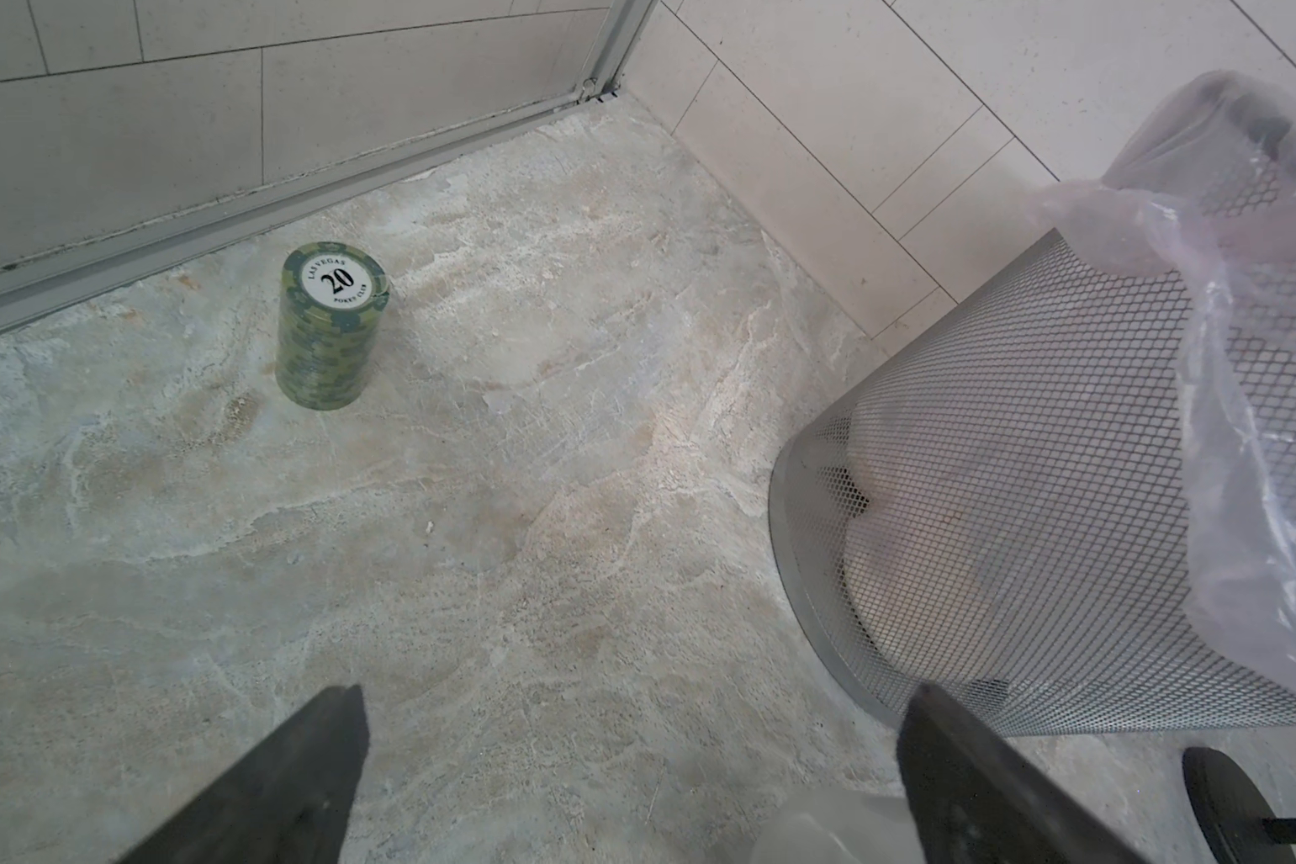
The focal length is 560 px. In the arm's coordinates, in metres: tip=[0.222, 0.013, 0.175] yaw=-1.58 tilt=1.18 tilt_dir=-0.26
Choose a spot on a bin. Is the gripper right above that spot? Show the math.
Bin: pixel (1027, 466)
Going straight down, the gripper lands at: (404, 778)
Error right in the picture ≈ 0.219 m
Error up in the picture ≈ 0.109 m
Picture right, in the arm's axes = (cos(yaw), sin(yaw)) = (cos(-1.58), sin(-1.58)) = (-0.009, -1.000)
Picture up, in the arm's axes = (-sin(yaw), cos(yaw)) = (1.000, -0.009)
Move = error right * picture right + error up * picture up = 0.219 * (-0.009, -1.000) + 0.109 * (1.000, -0.009) = (0.107, -0.220) m
New position = tip + move = (0.222, 0.013) + (0.107, -0.220) = (0.329, -0.207) m
Distance to move = sqrt(0.107^2 + (-0.220)^2) = 0.245 m
Lined up (within 0.02 m)? 0.245 >= 0.02, so no
